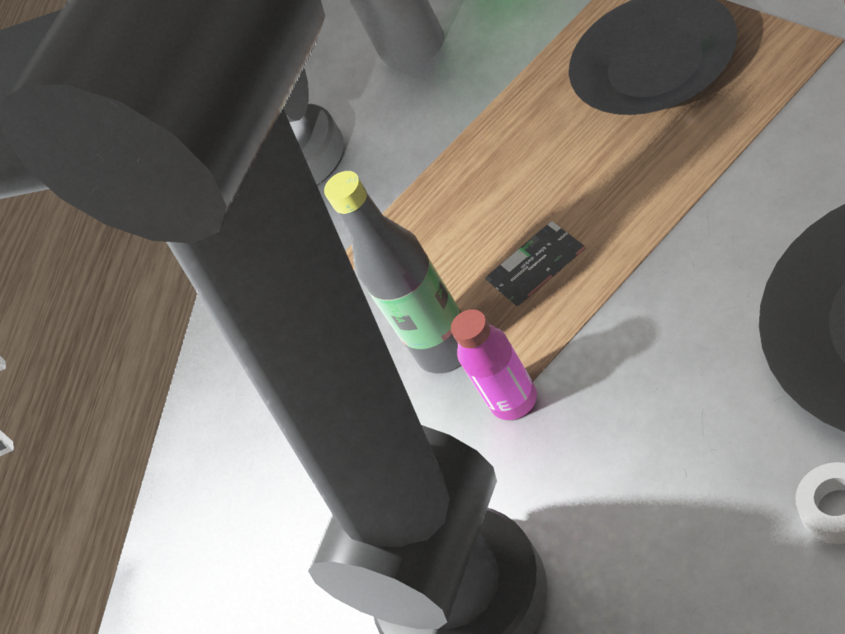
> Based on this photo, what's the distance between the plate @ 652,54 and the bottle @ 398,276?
The distance of the plate @ 652,54 from the bottle @ 398,276 is about 1.4 ft.
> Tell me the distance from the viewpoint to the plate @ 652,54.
The scene depth at the plate @ 652,54 is 4.5 ft.
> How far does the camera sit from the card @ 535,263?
The distance between the lens and the card @ 535,263 is 4.2 ft.
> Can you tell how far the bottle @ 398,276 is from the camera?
The distance between the camera and the bottle @ 398,276 comes out to 3.8 ft.
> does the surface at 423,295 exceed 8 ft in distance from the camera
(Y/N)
N.
